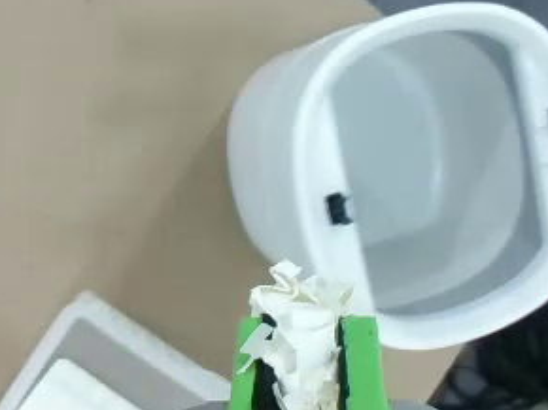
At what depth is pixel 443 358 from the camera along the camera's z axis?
0.413 metres

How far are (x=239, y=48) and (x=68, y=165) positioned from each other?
110 millimetres

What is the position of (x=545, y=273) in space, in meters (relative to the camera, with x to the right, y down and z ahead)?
(0.116, 0.030, 0.278)

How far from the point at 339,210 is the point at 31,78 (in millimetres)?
188

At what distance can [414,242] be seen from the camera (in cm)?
39.1

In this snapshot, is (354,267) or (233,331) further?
(233,331)

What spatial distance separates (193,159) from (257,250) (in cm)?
6.1

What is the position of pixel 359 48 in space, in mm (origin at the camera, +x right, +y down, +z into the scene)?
(30, -56, 240)

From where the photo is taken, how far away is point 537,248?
289mm

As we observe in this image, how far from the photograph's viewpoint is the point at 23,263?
35.0 cm

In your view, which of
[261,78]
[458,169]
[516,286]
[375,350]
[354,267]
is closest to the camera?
[375,350]

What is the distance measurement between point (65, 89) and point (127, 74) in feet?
0.111

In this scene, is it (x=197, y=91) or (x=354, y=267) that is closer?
(x=354, y=267)

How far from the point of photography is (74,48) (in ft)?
1.123

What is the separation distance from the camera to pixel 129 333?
0.354 meters

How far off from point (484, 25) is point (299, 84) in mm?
79

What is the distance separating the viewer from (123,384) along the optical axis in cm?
37.0

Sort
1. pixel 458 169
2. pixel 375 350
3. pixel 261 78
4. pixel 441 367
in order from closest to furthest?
1. pixel 375 350
2. pixel 261 78
3. pixel 458 169
4. pixel 441 367

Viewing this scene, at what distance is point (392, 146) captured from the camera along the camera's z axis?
0.396m

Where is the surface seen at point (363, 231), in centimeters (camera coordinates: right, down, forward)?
(5.2, 1.6, 39.6)

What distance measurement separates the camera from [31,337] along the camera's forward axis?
35.6cm

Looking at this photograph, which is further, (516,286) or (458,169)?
(458,169)

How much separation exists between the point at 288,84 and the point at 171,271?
14.4cm
